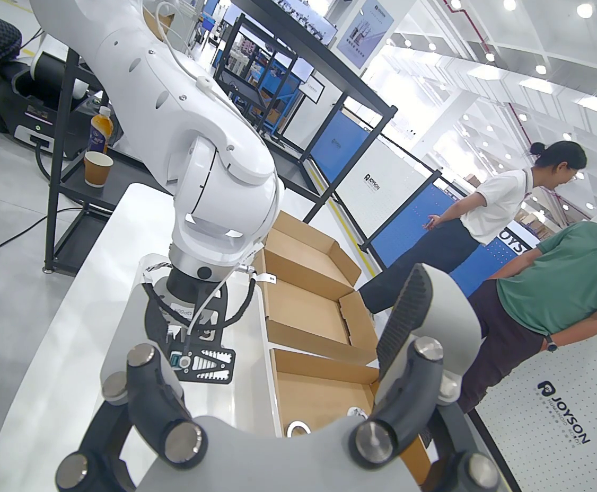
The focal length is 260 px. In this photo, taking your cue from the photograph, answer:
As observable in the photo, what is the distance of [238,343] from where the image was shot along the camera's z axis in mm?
423

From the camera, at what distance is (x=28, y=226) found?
35.24 inches

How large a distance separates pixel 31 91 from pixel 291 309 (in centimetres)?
156.0

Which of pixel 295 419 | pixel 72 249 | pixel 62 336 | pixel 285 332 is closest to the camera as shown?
pixel 62 336

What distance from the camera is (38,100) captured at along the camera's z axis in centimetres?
104.6

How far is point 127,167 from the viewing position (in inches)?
36.13

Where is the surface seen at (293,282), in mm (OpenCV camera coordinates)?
(-13, 96, 654)

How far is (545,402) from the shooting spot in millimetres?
1321

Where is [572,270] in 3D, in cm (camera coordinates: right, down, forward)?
(102.8, 9.3, 90.3)

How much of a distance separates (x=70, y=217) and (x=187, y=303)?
1.098 meters

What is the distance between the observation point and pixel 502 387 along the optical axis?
1.492 m

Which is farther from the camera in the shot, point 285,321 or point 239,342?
point 285,321

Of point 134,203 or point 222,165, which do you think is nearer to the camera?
point 222,165

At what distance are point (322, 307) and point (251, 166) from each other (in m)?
0.494

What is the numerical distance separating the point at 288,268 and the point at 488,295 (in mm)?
1028

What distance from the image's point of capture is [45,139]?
1123mm

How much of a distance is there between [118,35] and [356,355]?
63.4 centimetres

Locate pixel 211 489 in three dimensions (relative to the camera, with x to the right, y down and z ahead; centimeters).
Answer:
(-1.7, 4.8, 4.6)

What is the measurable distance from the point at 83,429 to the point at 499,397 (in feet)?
6.726

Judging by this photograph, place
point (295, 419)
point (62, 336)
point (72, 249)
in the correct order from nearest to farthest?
point (62, 336), point (295, 419), point (72, 249)

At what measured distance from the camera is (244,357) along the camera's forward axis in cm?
39.1

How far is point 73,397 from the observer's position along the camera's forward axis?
258 millimetres
